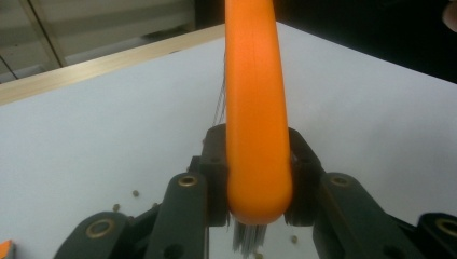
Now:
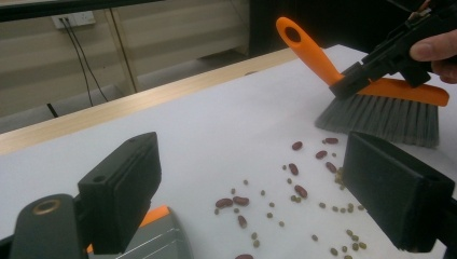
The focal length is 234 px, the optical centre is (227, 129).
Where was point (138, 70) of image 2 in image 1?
[65, 50]
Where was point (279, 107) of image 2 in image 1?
[197, 92]
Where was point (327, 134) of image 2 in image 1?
hidden
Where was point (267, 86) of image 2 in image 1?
[188, 68]
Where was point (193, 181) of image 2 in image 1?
[64, 198]
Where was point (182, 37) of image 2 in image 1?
[117, 10]
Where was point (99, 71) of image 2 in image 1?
[10, 50]
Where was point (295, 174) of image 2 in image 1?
hidden
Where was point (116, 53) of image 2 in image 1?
[32, 28]
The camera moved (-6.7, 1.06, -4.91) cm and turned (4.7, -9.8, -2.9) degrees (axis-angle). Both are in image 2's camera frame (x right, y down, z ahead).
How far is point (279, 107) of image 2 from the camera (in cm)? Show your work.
Same point in image 1: (197, 92)
Lens distortion: small
With the camera's turn undone = (197, 92) rotated by (-4.7, 9.8, 2.9) degrees = (239, 111)
Shift in x = 239 - 279 = -40 px
Pixels from centre = 239 - 227 = 12 px
Depth = (focal length × move right - pixels from centre × move ahead) / shift = (234 × (-6.7) - 12 × (-4.91)) / (-40) = (-1567.8 - (-58.92)) / (-40) = -1508.88 / (-40) = 37.7 cm
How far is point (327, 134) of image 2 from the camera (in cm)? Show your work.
Same point in image 1: hidden, so can't triangulate
Estimated depth ≈ 31.3 cm
